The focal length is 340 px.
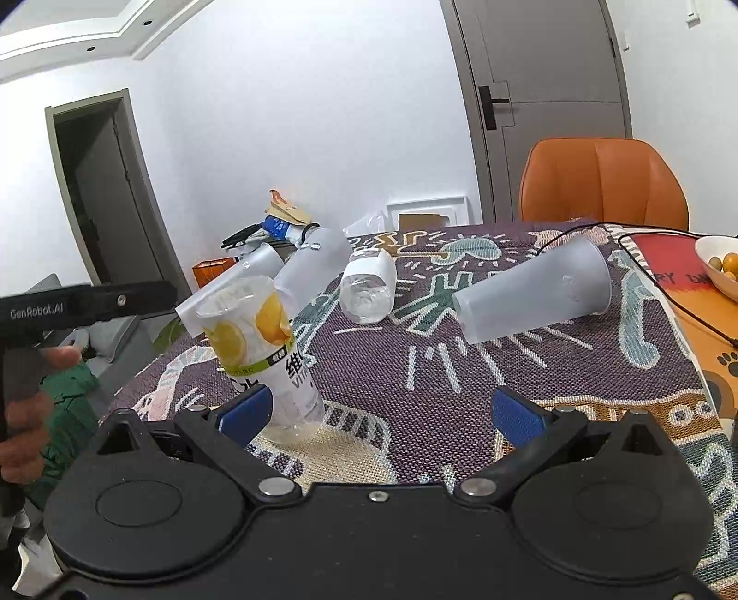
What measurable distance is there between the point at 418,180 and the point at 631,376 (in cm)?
176.4

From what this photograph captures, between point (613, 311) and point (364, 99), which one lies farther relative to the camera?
point (364, 99)

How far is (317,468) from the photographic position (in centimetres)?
24.1

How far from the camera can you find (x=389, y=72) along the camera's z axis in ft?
5.100

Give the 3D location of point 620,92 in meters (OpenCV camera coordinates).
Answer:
(1.233, -1.080, 1.169)

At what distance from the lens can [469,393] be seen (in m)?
0.277

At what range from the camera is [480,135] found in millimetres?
1580

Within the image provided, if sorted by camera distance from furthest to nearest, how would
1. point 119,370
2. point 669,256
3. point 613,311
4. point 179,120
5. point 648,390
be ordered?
point 179,120 → point 119,370 → point 669,256 → point 613,311 → point 648,390

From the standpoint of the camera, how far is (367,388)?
31.3 cm

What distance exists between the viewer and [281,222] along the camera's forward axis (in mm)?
2037

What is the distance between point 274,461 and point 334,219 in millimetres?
1993

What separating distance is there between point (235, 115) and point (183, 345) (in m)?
2.079

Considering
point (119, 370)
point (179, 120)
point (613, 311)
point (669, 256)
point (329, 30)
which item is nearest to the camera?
point (613, 311)

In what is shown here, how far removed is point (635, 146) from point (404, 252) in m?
0.731

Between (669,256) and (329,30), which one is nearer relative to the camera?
(669,256)

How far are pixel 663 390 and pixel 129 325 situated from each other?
1.856 metres

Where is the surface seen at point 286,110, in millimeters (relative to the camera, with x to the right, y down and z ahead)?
(-573, -1197, 1830)

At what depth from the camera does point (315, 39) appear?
5.069 ft

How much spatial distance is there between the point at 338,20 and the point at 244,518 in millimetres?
2174

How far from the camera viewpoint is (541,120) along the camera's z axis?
1.425 metres

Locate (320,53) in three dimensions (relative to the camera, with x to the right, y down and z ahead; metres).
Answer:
(-0.340, -1.452, 1.586)

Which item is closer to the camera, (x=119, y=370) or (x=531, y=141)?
(x=119, y=370)

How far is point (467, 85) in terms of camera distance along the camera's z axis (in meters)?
1.461
